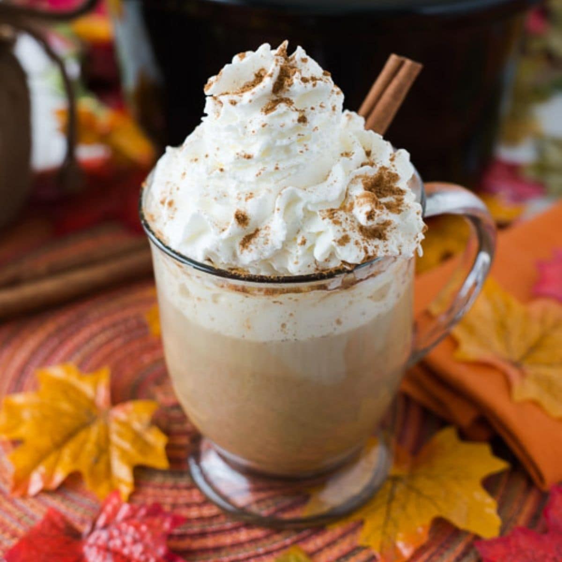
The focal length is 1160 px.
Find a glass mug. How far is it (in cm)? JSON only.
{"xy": [300, 366], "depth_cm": 36.6}
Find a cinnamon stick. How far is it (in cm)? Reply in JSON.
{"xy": [388, 92], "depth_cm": 39.4}
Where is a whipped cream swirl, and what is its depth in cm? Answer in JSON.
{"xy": [282, 176], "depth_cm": 35.3}
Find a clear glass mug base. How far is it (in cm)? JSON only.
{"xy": [292, 489], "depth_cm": 42.4}
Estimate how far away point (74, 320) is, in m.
0.501
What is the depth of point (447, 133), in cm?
52.0
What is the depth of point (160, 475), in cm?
43.0
